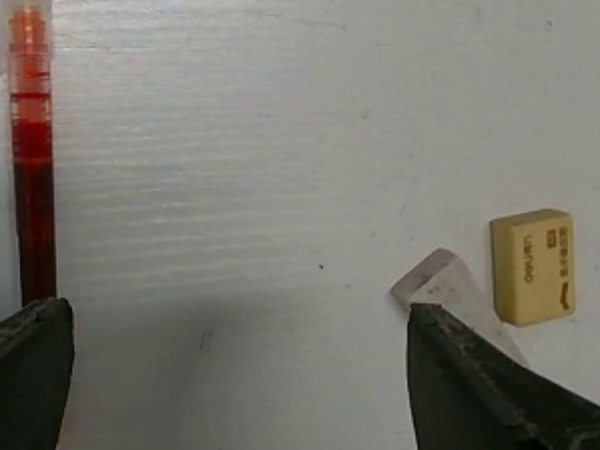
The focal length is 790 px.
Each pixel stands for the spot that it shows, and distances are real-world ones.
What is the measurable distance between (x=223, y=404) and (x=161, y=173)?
0.229ft

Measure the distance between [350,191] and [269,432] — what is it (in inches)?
2.96

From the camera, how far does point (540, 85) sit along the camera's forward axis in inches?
9.55

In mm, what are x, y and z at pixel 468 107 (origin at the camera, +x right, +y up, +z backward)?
(50, 35, -236)

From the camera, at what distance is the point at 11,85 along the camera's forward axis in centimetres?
18.8

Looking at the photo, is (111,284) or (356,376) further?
(356,376)

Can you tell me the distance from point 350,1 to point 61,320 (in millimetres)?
123

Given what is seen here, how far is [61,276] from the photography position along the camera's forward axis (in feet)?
0.669

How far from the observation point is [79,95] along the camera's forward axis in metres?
0.197

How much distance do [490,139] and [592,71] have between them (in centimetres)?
4.1

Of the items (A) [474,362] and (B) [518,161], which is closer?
(A) [474,362]

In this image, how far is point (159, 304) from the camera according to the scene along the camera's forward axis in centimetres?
21.5

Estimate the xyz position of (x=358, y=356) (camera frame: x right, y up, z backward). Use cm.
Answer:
(1.7, -4.0, -23.9)

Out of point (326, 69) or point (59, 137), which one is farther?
point (326, 69)

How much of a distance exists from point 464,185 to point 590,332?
7.3 cm

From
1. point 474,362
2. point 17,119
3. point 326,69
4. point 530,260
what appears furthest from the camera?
point 530,260

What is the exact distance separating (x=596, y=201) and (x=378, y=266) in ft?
0.258

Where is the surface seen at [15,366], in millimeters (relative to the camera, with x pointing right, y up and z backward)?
(-42, -21, -114)

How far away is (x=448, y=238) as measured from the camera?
0.792 ft

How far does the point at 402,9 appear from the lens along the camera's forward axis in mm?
223

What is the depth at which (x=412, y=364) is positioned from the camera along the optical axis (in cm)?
14.5

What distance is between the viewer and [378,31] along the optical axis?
0.221 m

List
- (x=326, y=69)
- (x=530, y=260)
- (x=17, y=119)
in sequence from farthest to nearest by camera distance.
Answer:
(x=530, y=260) > (x=326, y=69) > (x=17, y=119)
